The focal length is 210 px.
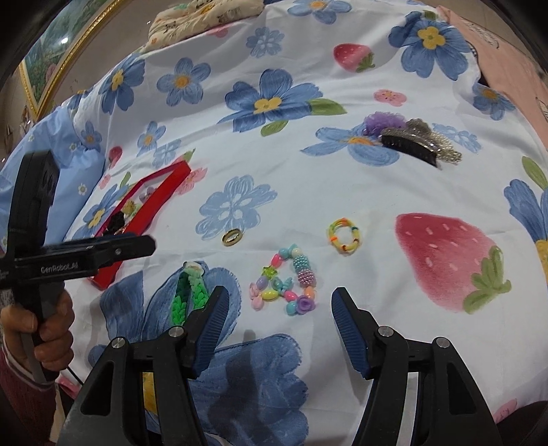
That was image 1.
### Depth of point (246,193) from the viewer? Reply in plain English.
I'd say 0.27 metres.

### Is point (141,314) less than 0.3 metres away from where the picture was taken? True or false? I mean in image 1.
True

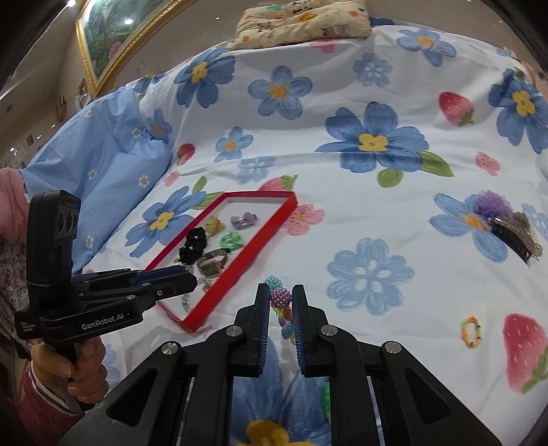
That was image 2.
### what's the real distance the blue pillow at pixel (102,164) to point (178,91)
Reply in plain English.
approx 0.47 metres

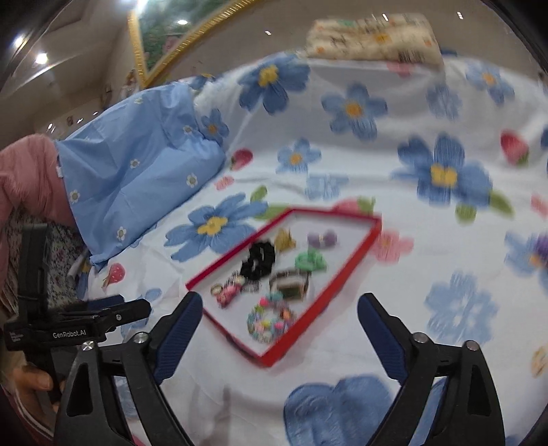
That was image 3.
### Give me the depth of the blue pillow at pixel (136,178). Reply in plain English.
Roughly 0.64 metres from the viewpoint.

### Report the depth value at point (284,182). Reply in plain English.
I'd estimate 0.58 metres.

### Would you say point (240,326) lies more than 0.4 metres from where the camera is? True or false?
False

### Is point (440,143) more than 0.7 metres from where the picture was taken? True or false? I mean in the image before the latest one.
False

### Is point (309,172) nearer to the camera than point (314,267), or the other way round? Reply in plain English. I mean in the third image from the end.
Point (314,267) is closer.

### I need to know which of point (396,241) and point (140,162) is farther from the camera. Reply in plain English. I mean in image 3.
It's point (140,162).

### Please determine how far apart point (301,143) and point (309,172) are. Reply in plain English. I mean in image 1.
0.09 metres

